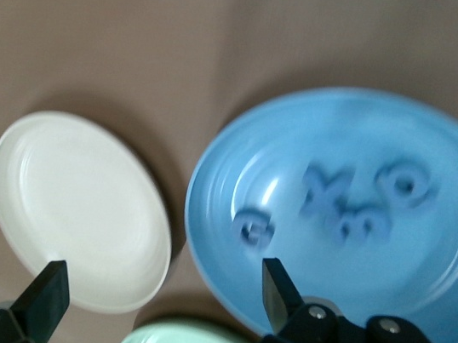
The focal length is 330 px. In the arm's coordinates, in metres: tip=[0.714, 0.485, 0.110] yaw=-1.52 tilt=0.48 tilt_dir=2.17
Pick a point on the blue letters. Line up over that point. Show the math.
Blue letters: at (356, 210)
Spot straight below the gripper: (225, 178)
Gap right in the picture ≈ 0.091 m
Gap up in the picture ≈ -0.007 m
Picture right, in the arm's axes = (cos(yaw), sin(yaw)) = (cos(-1.52), sin(-1.52)) = (0.051, -0.999)
Picture up, in the arm's axes = (-sin(yaw), cos(yaw)) = (0.999, 0.051)
Move = gap right × picture right + gap up × picture up = 0.091 × (0.051, -0.999) + (-0.007) × (0.999, 0.051) = (-0.002, -0.091) m
Target = tip + move = (0.714, 0.485) + (-0.002, -0.091) = (0.712, 0.394) m
Distance to move = √((-0.002)² + (-0.091)²) = 0.091 m
Lined up to begin with (within 0.02 m)? 0.091 ≥ 0.02, so no
